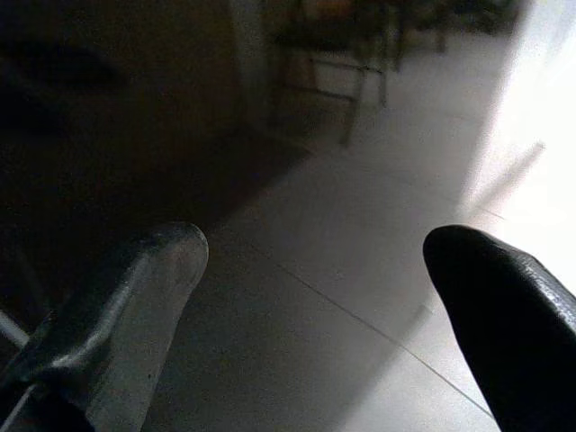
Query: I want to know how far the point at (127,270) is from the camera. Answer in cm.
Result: Close to 6.7 cm.
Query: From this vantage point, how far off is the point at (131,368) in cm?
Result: 6.4 cm from the camera.
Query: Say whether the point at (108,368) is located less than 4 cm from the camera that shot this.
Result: no
